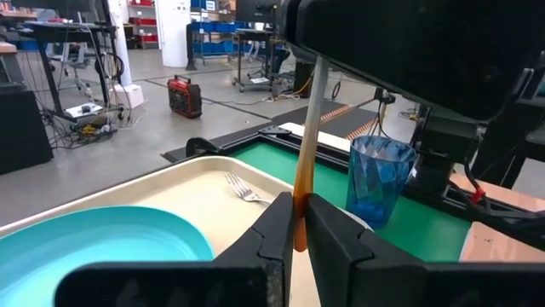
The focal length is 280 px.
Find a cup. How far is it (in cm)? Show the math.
Location: (370, 163)
Edges: (349, 169), (401, 190)
Size in the image = √((401 − 349)² + (190 − 169)²) = 56 px
Actual size ≈ 7.6 cm
Depth = focal length × actual size ÷ size in the image = 280 × 7.6 ÷ 56 = 38.0 cm
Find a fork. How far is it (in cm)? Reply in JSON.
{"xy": [247, 194], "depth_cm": 45.5}
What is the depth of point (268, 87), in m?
4.940
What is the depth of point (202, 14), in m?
5.613
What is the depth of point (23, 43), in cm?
273.0
